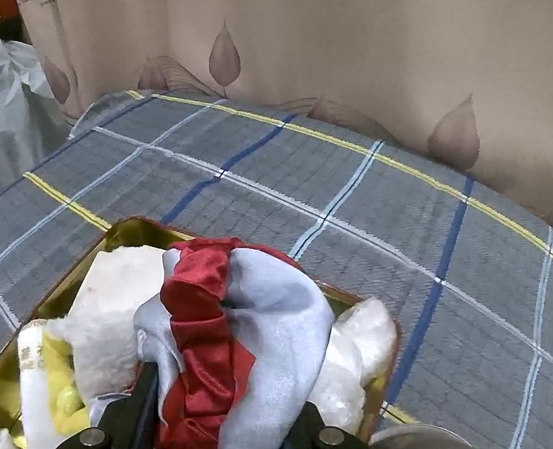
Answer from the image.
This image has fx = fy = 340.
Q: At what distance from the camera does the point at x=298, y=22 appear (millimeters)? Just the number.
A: 308
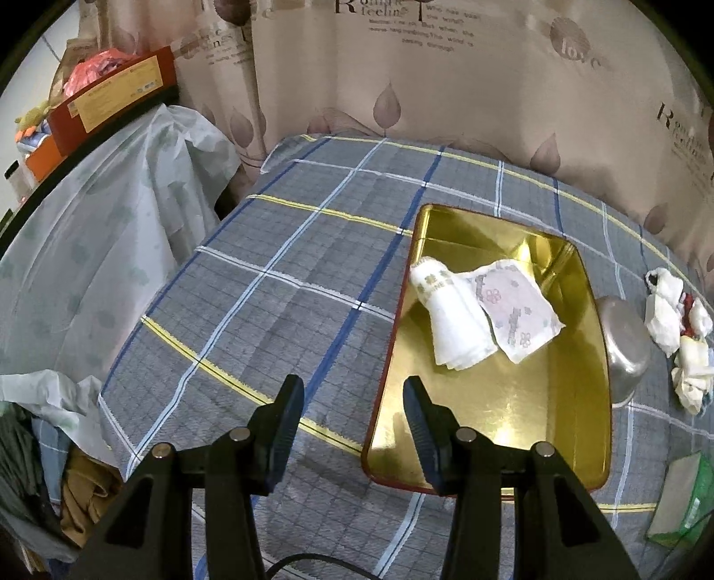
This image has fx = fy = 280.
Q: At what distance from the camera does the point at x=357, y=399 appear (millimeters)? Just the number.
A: 192
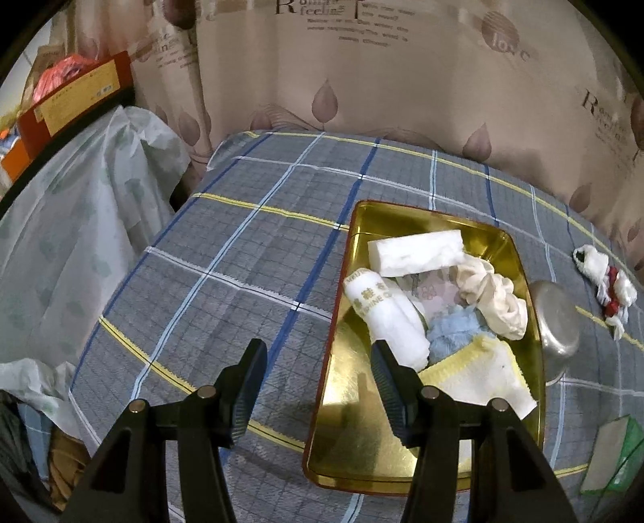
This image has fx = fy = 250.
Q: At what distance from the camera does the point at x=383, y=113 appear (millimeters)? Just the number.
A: 352
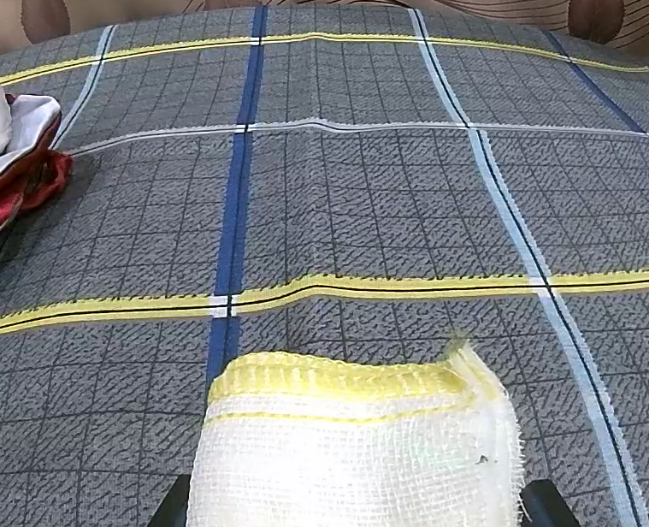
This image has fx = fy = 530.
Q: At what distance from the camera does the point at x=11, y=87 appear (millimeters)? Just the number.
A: 299
